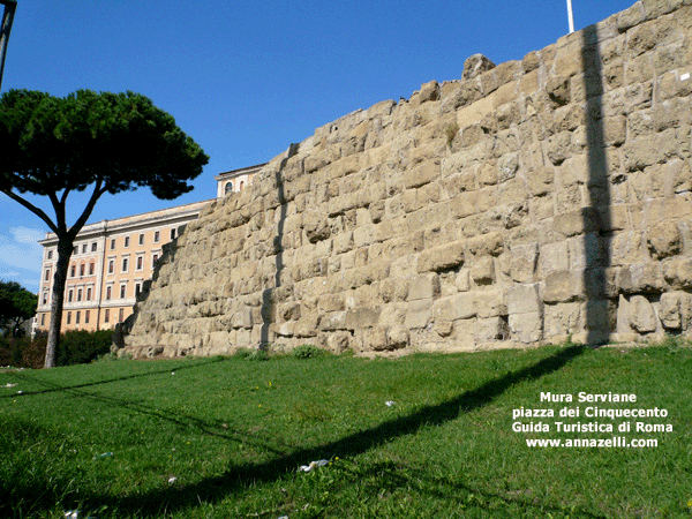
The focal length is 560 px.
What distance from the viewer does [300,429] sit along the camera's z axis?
460cm

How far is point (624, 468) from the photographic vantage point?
3.08 metres

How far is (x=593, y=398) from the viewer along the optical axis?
169 inches

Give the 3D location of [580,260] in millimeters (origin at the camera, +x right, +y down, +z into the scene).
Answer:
(2648, 7, 6293)

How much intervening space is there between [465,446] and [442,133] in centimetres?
572

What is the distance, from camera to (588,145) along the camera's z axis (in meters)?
6.47

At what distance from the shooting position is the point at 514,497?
2.89 meters

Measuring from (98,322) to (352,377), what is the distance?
209ft

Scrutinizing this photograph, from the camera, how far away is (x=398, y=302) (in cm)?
841

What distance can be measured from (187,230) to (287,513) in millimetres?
13599

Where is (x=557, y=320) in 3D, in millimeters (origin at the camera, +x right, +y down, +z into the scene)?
(2428, 695, 6398)

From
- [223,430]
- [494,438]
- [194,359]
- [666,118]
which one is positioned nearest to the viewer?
[494,438]

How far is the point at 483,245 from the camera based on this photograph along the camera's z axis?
734 cm

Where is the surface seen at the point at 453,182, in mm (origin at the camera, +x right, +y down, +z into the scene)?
(1543, -1097, 7980)

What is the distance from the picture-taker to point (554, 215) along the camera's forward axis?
669 centimetres

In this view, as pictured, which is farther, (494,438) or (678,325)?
(678,325)

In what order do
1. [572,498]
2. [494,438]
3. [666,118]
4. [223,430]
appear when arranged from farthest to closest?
[666,118] > [223,430] > [494,438] > [572,498]

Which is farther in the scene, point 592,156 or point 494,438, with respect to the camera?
point 592,156

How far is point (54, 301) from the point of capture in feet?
63.3

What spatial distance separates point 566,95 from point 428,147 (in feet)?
7.43

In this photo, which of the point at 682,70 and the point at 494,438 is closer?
the point at 494,438

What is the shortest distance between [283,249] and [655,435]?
27.9 ft

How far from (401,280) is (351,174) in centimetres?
247
